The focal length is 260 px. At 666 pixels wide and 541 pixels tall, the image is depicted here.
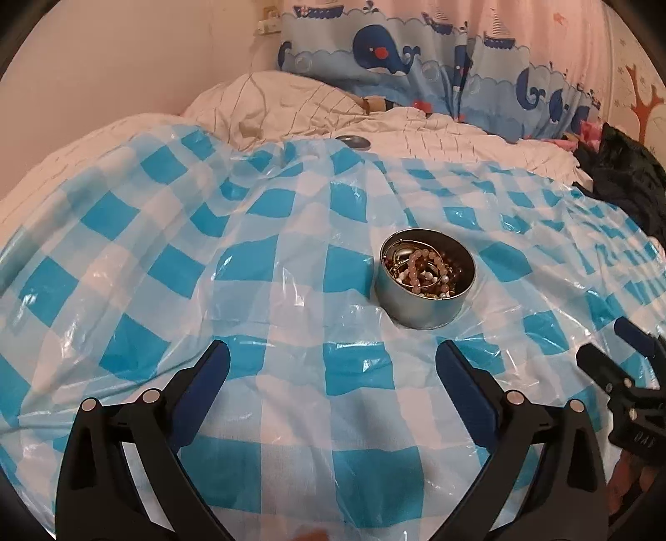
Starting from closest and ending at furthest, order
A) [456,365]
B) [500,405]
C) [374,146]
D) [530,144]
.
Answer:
[500,405], [456,365], [374,146], [530,144]

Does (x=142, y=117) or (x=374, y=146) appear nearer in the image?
(x=142, y=117)

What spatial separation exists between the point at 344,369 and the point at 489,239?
9.61 inches

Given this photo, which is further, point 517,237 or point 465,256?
point 517,237

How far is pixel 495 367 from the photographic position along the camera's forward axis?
188mm

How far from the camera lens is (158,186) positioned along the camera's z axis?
25.5cm

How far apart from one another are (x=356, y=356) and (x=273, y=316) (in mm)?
83

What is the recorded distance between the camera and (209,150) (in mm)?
369

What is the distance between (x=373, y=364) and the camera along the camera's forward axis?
200mm

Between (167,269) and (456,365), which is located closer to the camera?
(456,365)

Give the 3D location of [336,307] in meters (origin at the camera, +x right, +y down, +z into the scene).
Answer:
(0.006, 0.034, 0.239)

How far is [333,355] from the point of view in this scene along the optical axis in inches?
8.33

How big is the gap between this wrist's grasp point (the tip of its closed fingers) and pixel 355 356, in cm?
8.9

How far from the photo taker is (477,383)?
0.239ft

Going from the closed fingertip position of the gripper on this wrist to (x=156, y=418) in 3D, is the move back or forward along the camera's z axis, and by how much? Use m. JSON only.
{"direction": "back", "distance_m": 0.076}

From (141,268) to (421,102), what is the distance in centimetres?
109.6

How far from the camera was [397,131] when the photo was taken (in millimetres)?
724

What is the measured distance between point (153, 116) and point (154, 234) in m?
0.286

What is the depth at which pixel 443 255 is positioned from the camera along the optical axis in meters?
0.268

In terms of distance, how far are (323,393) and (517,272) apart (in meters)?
0.268

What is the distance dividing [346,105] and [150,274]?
3.018 feet

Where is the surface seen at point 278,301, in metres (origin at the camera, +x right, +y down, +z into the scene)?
(-0.048, 0.028, 0.230)

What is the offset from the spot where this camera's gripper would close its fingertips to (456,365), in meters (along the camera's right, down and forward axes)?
(0.050, 0.003, -0.042)

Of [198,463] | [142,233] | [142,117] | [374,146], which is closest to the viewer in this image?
[198,463]

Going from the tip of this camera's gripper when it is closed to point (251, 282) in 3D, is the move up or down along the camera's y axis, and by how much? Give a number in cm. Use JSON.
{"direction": "up", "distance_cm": 2.4}

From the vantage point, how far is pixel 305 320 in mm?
229

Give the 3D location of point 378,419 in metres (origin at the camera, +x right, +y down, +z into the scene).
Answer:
(0.033, 0.104, 0.157)
